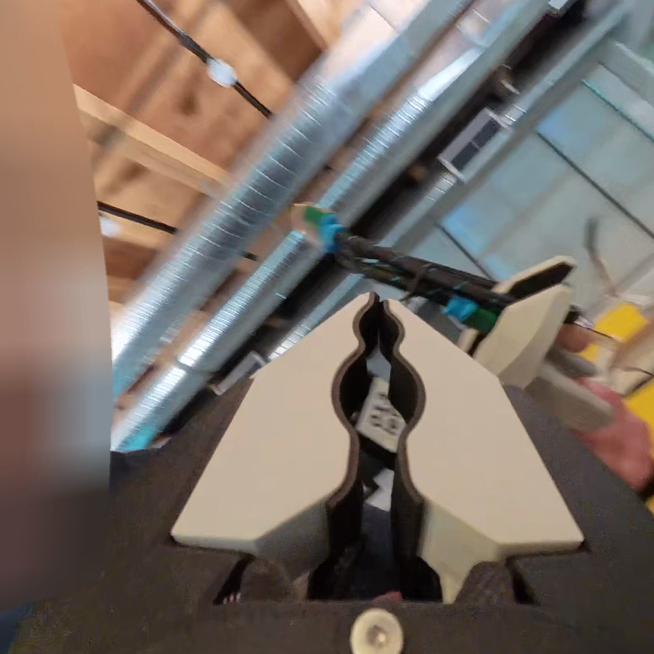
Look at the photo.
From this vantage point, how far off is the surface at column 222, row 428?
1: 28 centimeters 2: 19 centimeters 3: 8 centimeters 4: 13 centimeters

3

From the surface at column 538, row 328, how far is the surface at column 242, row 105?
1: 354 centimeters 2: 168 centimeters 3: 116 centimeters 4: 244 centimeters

1

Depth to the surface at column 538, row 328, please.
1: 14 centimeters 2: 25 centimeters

1

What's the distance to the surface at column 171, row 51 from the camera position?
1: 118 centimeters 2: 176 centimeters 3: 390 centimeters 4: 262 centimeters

4

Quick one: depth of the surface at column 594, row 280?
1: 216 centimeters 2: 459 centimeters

2

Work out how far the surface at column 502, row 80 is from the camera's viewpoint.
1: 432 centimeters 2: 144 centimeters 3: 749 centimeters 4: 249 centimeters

1

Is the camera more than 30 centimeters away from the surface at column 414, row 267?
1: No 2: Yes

1

